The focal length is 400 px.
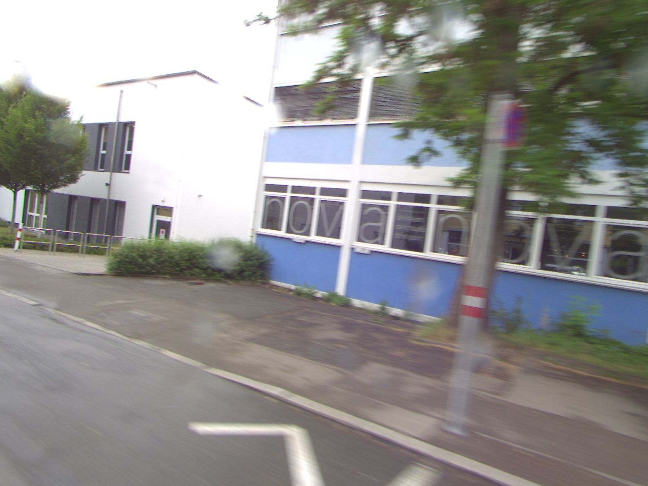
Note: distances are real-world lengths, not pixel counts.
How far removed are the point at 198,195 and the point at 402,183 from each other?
12.0 m

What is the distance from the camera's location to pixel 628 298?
870 centimetres

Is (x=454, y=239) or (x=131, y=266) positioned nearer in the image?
(x=131, y=266)

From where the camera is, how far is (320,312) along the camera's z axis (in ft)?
27.8

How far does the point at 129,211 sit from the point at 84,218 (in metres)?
4.51

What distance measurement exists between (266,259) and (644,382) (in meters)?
11.4

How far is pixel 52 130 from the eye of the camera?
703 inches

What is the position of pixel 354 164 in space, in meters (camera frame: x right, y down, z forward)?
(0.99, -2.41, 12.95)

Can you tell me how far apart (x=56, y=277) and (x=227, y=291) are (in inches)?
152

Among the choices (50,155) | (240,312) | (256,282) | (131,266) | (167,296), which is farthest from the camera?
(50,155)

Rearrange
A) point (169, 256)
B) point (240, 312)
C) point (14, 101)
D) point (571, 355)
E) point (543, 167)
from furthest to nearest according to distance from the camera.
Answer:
point (14, 101)
point (169, 256)
point (240, 312)
point (571, 355)
point (543, 167)

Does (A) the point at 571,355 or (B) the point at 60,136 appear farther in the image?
(B) the point at 60,136

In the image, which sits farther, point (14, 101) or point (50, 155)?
point (14, 101)

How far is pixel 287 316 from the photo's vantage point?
772 cm

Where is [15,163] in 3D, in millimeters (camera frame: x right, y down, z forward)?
(-12815, -3163, 17714)

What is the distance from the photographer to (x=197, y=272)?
12.6m

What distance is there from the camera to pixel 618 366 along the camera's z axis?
619 centimetres

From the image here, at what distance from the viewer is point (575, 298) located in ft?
29.8

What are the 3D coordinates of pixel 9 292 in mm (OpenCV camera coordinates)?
(-5816, 899, 7819)

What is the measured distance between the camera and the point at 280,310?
8.14 metres

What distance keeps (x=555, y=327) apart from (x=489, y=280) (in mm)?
3385

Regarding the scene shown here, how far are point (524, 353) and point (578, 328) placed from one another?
293 cm

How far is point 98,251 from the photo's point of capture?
1937 centimetres
